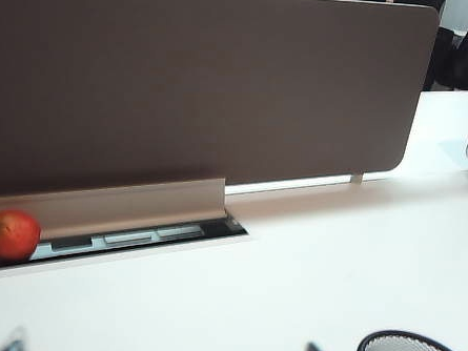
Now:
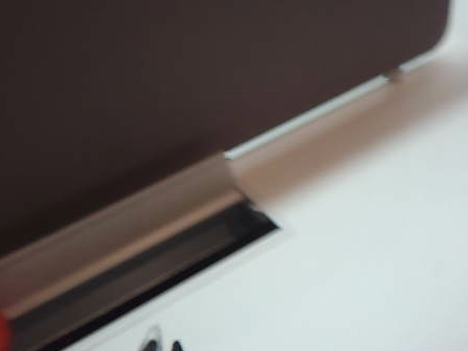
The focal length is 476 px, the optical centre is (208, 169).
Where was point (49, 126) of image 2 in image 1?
[118, 113]
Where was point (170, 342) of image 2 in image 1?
[154, 272]
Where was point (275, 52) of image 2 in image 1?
[276, 122]
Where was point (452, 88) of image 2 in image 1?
[396, 196]
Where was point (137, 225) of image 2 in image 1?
[147, 206]
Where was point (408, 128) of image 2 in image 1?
[358, 208]
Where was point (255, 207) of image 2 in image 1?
[234, 221]
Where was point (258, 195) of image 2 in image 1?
[238, 216]
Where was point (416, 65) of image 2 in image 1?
[375, 177]
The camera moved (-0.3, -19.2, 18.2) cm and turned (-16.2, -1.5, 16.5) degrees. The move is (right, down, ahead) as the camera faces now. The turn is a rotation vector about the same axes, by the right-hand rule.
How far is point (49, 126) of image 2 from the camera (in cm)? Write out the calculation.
Same point in image 1: (118, 113)
Lens distortion: small
With the camera's turn undone = (118, 113) rotated by (16.2, 1.5, -16.5) degrees = (92, 0)
Disparity in y = 0 - 126 = -126 px
Pixels from centre = 0 - 169 = -169 px
Depth = (focal length × move down - pixels from centre × move ahead) / disparity = (476 × (-19.2) - (-169) × 18.2) / (-126) = (-9139.2 - (-3075.8)) / (-126) = -6063.4 / (-126) = 48.1 cm
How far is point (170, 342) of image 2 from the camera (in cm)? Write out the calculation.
Same point in image 1: (154, 272)
Lens distortion: small
With the camera's turn undone = (154, 272) rotated by (16.2, 1.5, -16.5) degrees = (179, 147)
Disparity in y = 147 - 342 = -195 px
Pixels from centre = 147 - 169 = -22 px
Depth = (focal length × move down - pixels from centre × move ahead) / disparity = (476 × (-19.2) - (-22) × 18.2) / (-195) = (-9139.2 - (-400.4)) / (-195) = -8738.8 / (-195) = 44.8 cm
